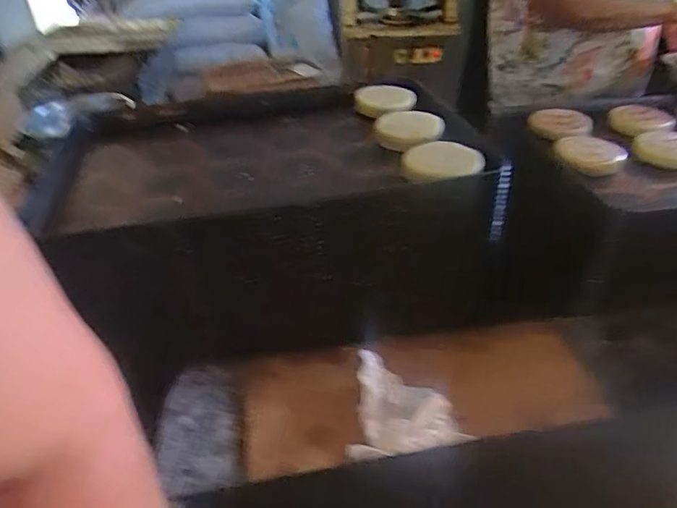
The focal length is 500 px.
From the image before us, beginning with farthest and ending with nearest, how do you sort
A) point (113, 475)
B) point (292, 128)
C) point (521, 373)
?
point (292, 128) > point (521, 373) > point (113, 475)

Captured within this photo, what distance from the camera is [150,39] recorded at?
1927 mm

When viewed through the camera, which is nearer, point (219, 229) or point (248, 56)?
point (219, 229)

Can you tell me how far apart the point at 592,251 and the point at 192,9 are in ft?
8.18

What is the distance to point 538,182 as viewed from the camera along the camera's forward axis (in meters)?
0.76

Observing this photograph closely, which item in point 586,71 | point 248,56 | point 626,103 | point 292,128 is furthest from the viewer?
point 248,56

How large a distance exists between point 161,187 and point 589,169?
0.64 meters

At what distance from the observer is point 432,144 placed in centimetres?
69.4

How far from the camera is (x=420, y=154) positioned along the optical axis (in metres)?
0.69

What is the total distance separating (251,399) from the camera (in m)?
0.62

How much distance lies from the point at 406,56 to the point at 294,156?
1.59 metres

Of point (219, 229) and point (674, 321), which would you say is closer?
point (219, 229)

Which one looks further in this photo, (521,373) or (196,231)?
(521,373)

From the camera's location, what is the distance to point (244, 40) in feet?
8.62

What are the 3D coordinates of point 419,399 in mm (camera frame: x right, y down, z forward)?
(92, 167, 573)

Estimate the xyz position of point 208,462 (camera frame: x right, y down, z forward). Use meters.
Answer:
(-0.148, 0.237, 0.569)

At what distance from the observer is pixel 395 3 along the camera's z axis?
7.275 feet

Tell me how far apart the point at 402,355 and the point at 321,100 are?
48.7 centimetres

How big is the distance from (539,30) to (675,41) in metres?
0.26

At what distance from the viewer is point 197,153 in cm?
78.1

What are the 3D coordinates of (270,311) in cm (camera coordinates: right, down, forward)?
(-8.8, 7.5, 65.4)

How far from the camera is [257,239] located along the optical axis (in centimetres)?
58.5

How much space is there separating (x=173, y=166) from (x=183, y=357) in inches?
11.30
